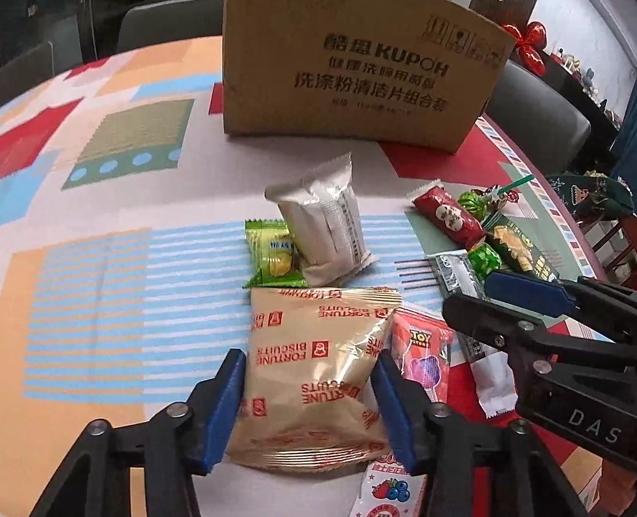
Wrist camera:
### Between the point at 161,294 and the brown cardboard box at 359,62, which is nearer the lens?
The point at 161,294

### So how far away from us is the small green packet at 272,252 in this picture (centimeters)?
About 14.2 centimeters

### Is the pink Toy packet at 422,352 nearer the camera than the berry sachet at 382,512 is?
Nope

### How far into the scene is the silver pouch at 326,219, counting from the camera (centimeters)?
About 13.0 centimeters

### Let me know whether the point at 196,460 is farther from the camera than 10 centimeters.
Nope

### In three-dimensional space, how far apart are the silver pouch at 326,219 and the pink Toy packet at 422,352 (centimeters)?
About 7.8 centimeters

